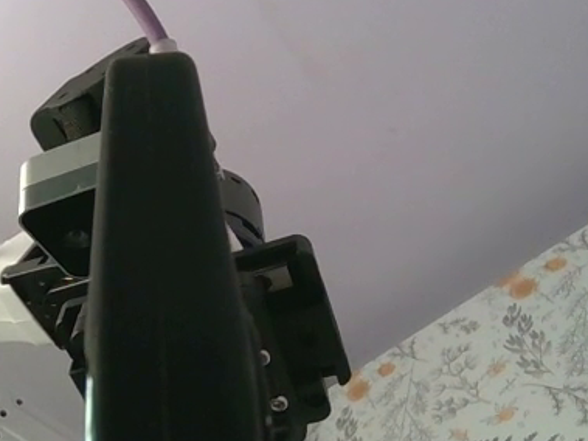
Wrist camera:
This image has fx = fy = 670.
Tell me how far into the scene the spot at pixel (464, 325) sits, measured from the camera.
Around 75.1 cm
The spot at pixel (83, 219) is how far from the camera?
Around 19.8 cm
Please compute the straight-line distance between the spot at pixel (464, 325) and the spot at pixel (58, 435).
Around 44.4 cm
